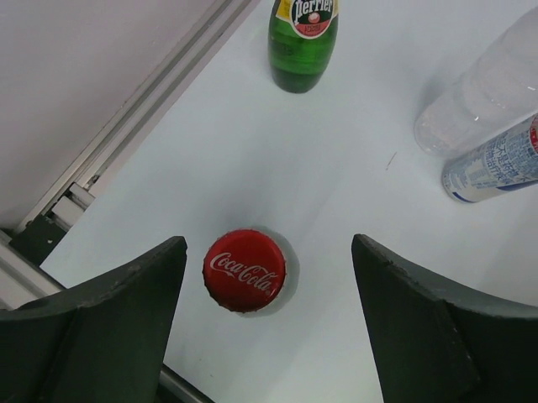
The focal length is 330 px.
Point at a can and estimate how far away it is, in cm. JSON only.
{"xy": [501, 167], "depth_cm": 28.0}
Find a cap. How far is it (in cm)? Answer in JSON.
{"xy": [245, 262], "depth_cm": 15.9}
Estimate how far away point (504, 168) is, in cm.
27.6
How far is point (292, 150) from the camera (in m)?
0.373
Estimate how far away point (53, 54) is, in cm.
30.2
